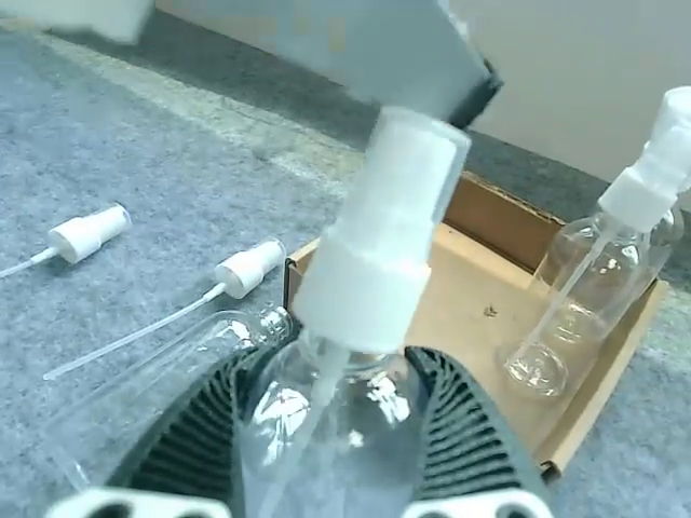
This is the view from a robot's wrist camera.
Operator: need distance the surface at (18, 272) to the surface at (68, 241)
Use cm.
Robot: About 3.5 cm, straight-line.
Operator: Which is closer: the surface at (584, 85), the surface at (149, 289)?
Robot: The surface at (149, 289) sits closer.
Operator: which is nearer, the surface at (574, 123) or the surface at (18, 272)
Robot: The surface at (18, 272) is closer to the camera.
